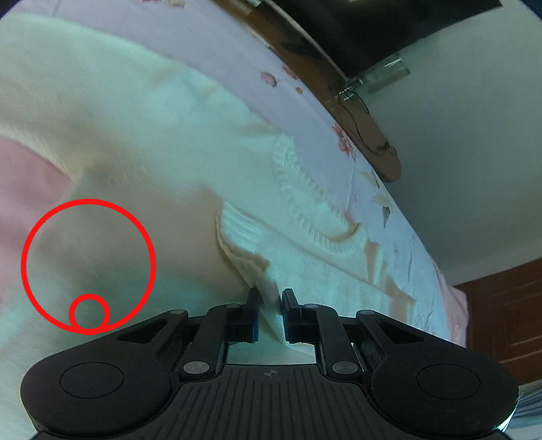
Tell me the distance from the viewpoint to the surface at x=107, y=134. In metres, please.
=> 0.120
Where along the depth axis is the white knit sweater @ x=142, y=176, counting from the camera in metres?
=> 0.131
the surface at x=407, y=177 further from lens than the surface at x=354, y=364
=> yes
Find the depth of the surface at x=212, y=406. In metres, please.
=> 0.046
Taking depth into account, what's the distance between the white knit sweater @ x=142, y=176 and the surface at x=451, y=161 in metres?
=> 1.331
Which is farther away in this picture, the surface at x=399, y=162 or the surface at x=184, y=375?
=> surface at x=399, y=162
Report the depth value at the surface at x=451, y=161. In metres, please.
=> 0.984
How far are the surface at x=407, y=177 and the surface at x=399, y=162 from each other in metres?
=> 0.114
